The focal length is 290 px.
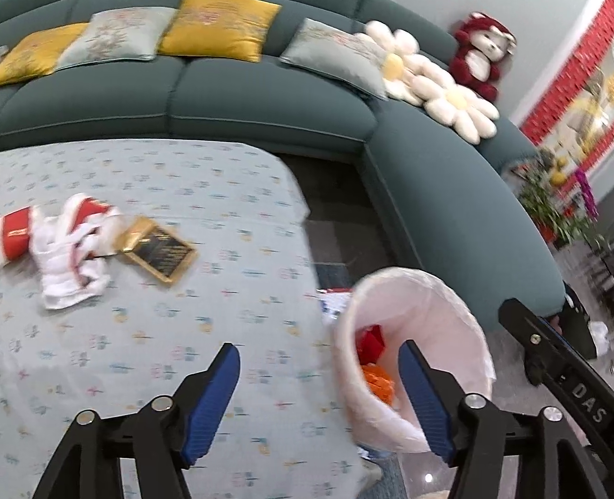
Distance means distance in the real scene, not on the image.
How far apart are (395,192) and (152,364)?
73.9cm

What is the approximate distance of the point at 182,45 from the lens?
0.782 m

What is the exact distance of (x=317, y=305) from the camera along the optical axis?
33.6cm

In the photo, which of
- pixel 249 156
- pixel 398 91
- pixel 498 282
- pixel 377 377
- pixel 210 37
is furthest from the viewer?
pixel 398 91

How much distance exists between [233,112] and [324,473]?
87.3 cm

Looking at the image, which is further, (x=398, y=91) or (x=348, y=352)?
(x=398, y=91)

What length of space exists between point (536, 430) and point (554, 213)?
1.998 metres

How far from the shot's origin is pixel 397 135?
885 millimetres

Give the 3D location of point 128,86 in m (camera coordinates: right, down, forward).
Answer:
(-0.533, -0.497, 0.638)

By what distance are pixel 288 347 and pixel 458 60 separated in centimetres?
184.6

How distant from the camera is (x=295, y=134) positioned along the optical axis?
0.890 meters

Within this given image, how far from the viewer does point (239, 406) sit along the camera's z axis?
0.238 m

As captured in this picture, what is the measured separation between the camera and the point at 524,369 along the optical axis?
0.983 meters

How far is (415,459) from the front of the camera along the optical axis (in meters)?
0.621

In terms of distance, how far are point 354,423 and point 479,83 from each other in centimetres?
192.4

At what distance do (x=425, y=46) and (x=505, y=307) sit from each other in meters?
1.699

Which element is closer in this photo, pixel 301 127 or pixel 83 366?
pixel 83 366

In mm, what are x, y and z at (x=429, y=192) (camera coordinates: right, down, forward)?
(327, -156, 717)

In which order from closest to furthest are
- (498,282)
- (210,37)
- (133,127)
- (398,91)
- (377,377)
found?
1. (377,377)
2. (498,282)
3. (133,127)
4. (210,37)
5. (398,91)

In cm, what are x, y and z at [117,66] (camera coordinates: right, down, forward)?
(-62.4, -61.3, 65.0)

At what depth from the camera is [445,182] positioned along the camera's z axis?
0.763 metres

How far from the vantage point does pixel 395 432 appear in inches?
9.08

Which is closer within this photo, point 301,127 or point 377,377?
point 377,377
